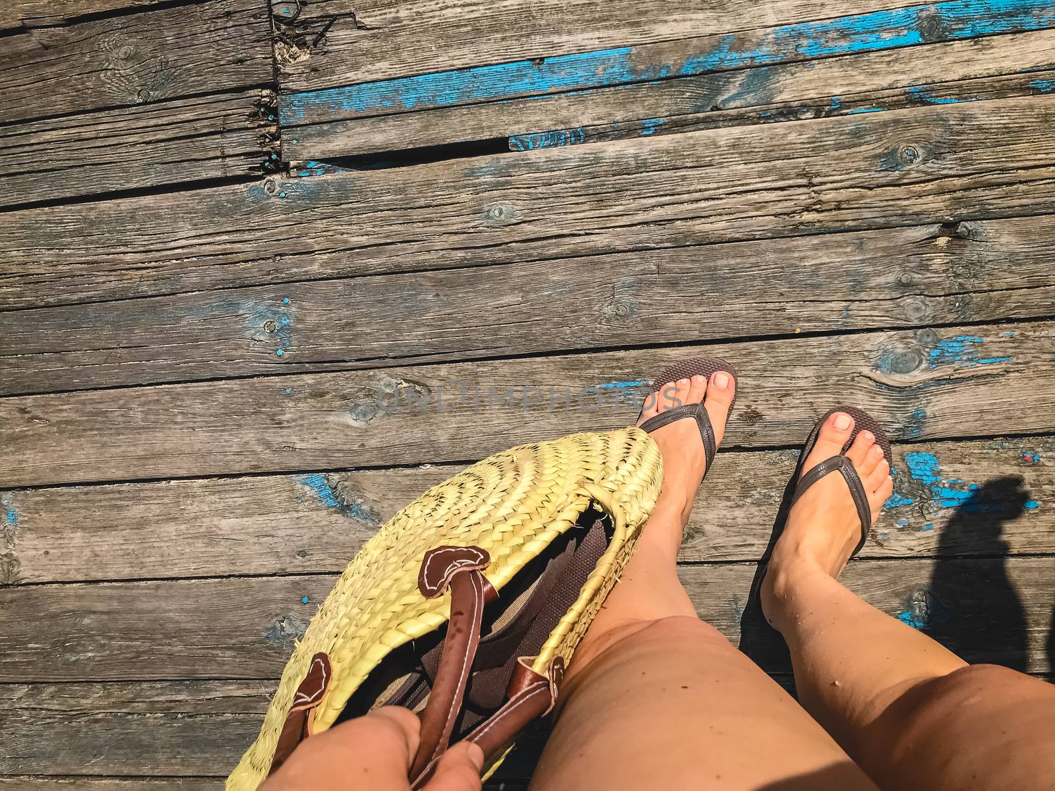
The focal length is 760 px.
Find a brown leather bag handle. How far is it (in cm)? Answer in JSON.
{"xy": [455, 641], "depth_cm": 48.6}
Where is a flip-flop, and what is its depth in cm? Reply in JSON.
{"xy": [843, 465], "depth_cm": 69.5}
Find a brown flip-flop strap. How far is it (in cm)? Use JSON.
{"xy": [850, 484], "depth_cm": 70.1}
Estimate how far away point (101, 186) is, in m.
0.81
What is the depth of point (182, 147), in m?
0.80
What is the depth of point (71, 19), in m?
0.81
